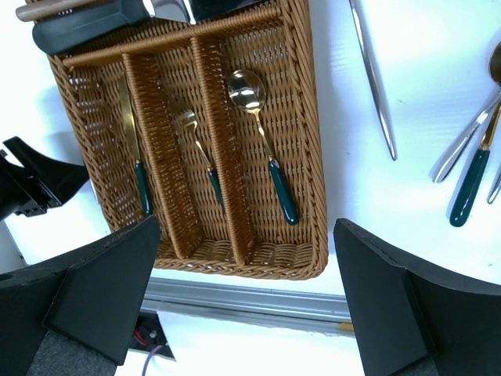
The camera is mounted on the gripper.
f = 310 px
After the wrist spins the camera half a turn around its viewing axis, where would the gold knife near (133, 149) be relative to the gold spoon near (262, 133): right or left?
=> right
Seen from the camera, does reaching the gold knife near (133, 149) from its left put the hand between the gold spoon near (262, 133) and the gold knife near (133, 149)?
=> no
